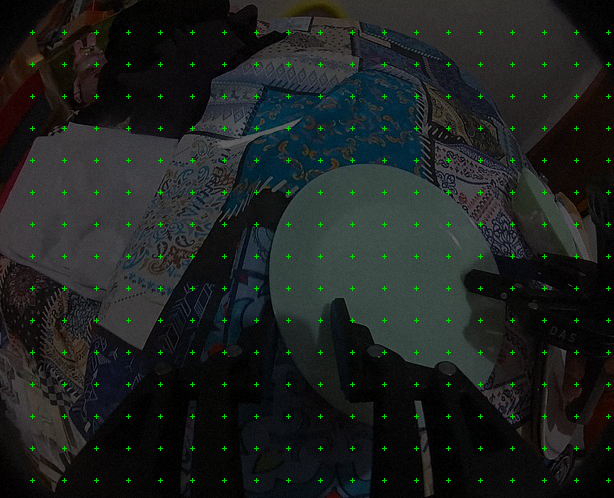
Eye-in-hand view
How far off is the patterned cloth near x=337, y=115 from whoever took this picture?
The camera is 20.5 cm from the patterned cloth near x=337, y=115.
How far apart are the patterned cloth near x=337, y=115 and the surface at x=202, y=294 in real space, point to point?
It comes to 19.9 cm.
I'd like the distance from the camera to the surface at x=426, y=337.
It's roughly 12.1 cm from the lens.
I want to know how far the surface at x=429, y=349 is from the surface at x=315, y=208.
That's roughly 11.0 cm.
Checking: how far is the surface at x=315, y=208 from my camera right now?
It's about 13.9 cm away.
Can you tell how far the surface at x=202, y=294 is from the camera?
It's about 14.0 cm away.
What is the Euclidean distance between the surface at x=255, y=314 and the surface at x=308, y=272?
I get 3.5 cm.
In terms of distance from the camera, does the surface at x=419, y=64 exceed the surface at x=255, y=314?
yes
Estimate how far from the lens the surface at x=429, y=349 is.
It's about 11.8 cm away.
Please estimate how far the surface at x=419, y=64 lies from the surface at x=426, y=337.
Around 61.8 cm.
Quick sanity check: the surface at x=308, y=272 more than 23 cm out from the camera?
no
